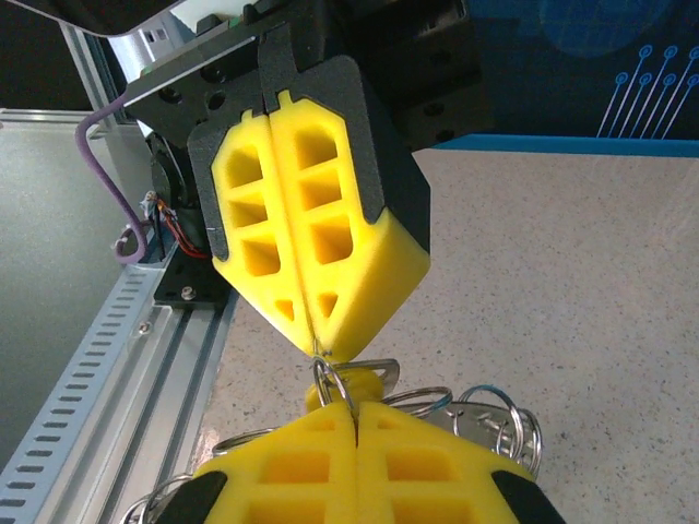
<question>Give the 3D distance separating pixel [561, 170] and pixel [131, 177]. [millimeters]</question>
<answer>615 mm.</answer>
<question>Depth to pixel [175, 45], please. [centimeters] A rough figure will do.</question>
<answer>35 cm.</answer>
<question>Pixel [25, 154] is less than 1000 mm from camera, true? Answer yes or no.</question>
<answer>Yes.</answer>
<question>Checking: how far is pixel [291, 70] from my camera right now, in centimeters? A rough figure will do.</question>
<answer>10 cm.</answer>
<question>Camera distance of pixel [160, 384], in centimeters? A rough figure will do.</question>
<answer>35 cm.</answer>
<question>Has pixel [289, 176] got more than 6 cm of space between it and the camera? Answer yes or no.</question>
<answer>Yes.</answer>
